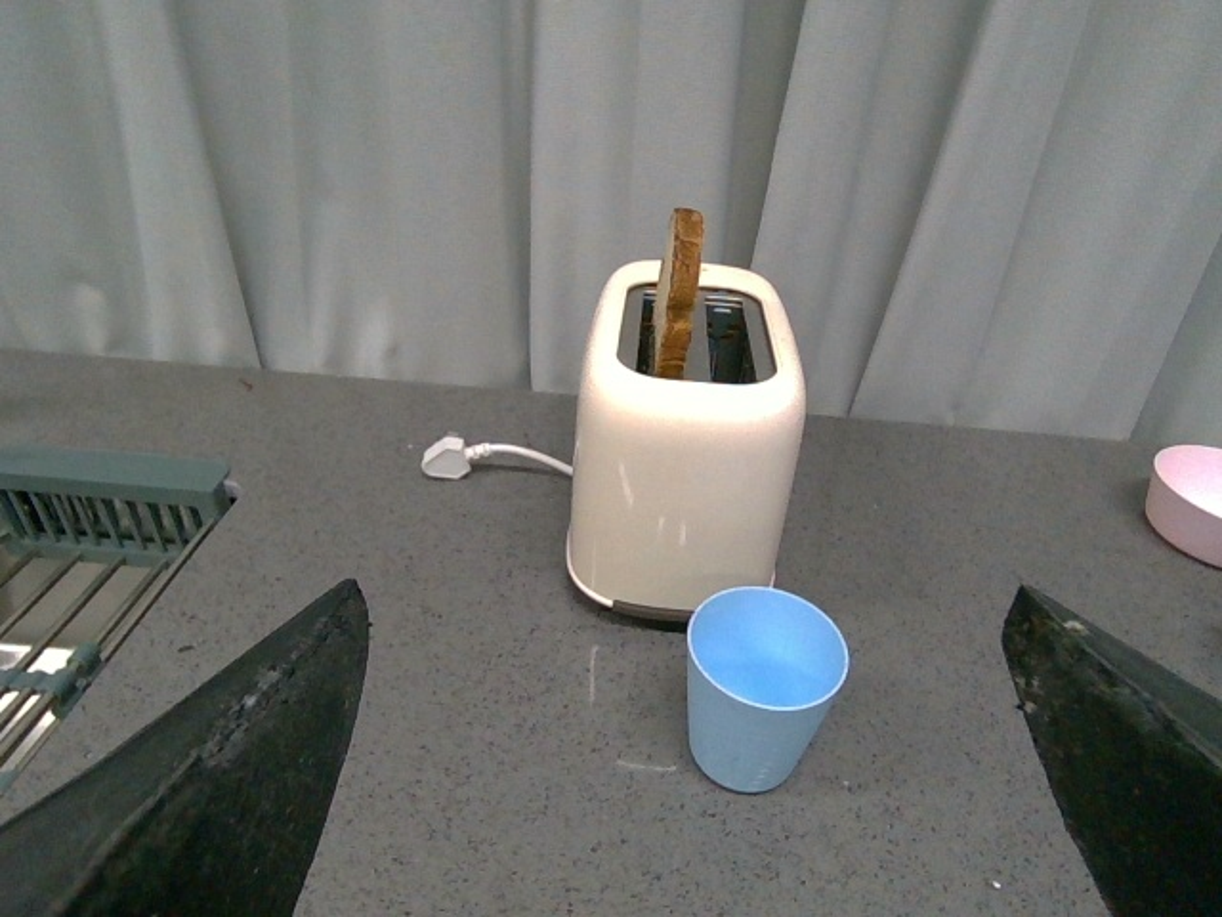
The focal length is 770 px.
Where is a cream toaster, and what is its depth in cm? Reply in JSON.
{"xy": [688, 447], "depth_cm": 40.8}
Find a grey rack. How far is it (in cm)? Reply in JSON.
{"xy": [96, 507], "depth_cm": 59.5}
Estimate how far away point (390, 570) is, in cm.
51.7
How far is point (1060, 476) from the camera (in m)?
0.665
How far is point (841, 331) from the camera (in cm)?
68.5
